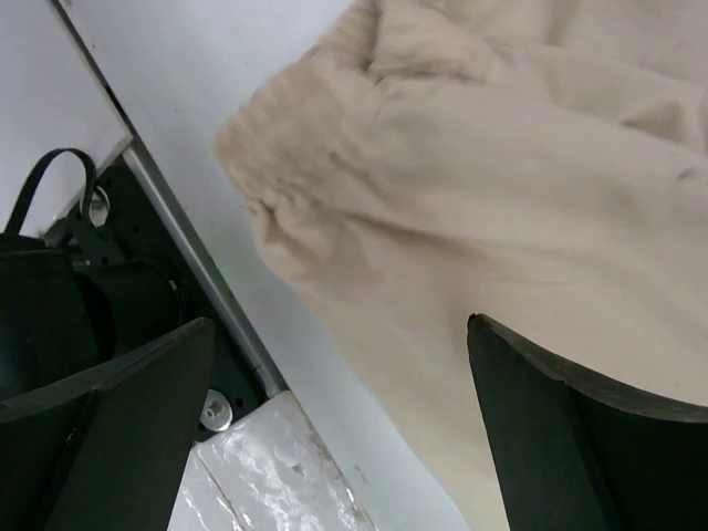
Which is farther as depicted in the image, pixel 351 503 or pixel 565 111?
pixel 351 503

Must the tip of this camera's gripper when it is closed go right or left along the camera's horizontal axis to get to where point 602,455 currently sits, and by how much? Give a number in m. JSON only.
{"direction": "right", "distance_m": 0.044}

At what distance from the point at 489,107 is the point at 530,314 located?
10.5 cm

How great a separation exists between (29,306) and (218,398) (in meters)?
0.14

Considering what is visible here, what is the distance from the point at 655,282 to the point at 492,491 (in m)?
0.14

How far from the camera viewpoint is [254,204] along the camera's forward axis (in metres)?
0.23

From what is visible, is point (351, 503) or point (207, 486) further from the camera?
point (207, 486)

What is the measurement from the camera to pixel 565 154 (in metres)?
0.20

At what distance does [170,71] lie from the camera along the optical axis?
0.949 ft

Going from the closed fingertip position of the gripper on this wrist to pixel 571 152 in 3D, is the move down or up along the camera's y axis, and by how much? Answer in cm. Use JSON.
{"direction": "up", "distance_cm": 7.3}

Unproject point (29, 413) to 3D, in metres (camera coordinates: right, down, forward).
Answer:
(-0.054, 0.024, 0.071)

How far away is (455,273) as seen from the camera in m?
0.23

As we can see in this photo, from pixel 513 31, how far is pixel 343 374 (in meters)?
0.21

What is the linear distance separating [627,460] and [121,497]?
0.09 m

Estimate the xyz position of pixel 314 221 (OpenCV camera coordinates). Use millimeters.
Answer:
(-22, -25, 236)

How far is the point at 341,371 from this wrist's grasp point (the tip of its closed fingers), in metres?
0.13

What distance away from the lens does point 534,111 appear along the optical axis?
0.670 ft

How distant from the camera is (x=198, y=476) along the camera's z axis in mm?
322

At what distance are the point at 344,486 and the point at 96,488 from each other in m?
0.22

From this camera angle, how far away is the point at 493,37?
0.22 metres

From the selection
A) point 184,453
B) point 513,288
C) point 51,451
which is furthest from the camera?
point 513,288

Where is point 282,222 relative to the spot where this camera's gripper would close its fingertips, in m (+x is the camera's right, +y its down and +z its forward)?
(-0.034, -0.044, 0.087)

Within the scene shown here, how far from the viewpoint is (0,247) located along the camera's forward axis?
0.19m

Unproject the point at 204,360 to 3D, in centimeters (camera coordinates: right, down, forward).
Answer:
(-4.8, 2.9, 13.8)

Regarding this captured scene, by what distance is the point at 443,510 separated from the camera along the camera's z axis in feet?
0.84

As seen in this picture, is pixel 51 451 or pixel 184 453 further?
pixel 184 453

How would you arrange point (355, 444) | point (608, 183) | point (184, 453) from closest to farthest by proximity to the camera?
point (184, 453) < point (608, 183) < point (355, 444)
